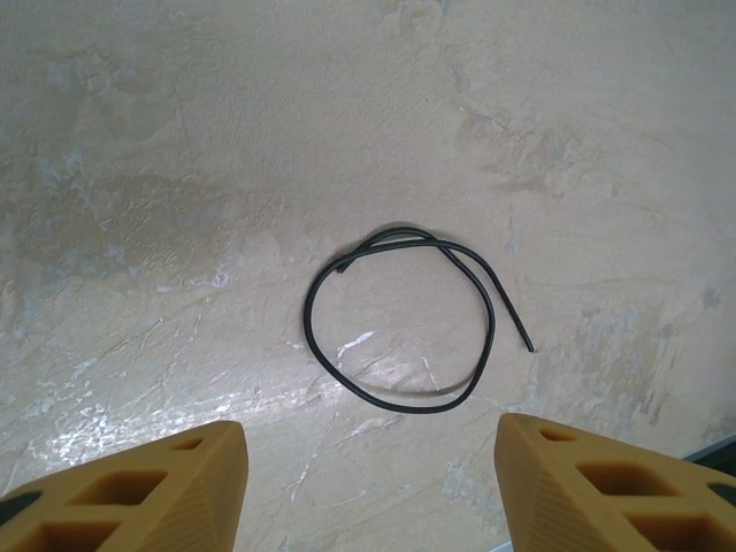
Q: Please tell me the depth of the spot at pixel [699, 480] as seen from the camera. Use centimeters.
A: About 6.4 cm.
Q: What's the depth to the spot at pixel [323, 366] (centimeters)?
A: About 19.6 cm.
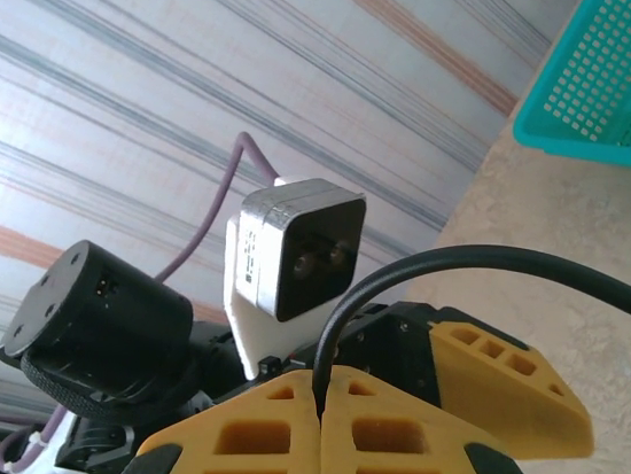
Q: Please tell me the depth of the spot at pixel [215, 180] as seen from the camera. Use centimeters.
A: About 64.4 cm.
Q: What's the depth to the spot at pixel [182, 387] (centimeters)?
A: About 21.5 cm.
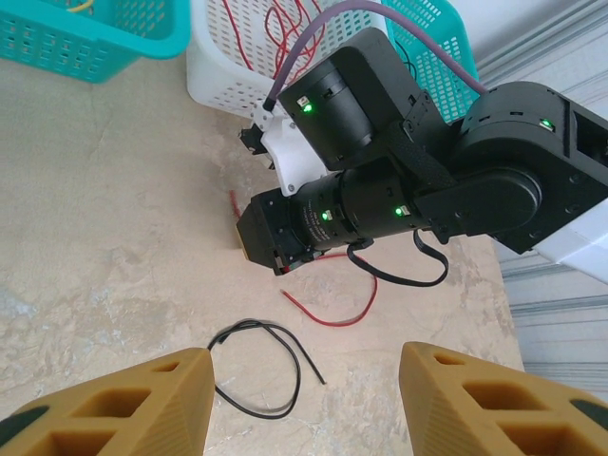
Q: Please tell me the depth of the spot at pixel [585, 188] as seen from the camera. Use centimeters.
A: About 16.5 cm.
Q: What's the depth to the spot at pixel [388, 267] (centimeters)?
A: About 51.7 cm.
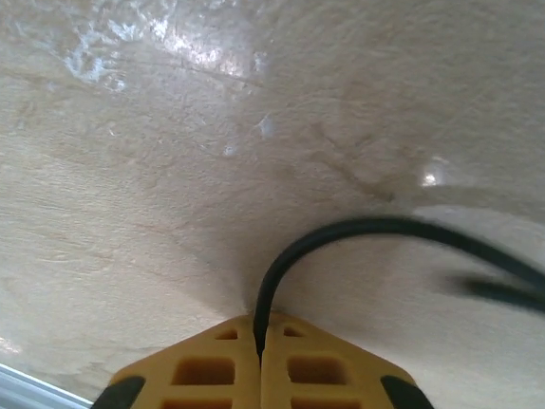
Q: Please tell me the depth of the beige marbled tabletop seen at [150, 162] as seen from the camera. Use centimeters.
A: About 6.7 cm.
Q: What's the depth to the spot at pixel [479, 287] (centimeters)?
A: About 7.0 cm.
